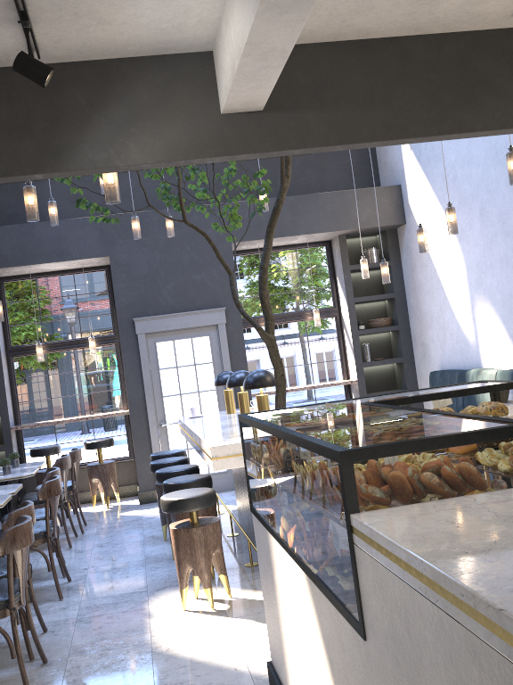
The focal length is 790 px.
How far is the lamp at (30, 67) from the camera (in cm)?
310.9
